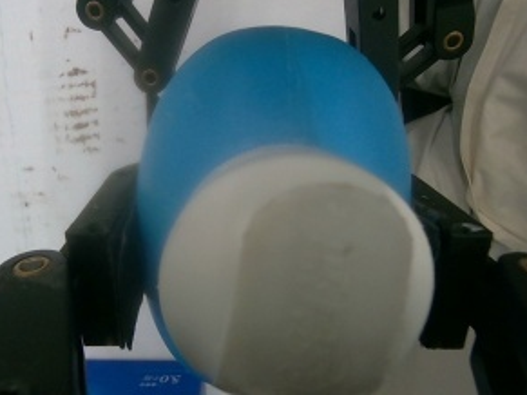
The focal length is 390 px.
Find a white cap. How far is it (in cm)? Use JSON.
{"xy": [296, 285], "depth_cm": 6.2}
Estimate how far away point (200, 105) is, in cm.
8.1
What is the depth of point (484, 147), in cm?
42.1
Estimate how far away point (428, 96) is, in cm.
53.3
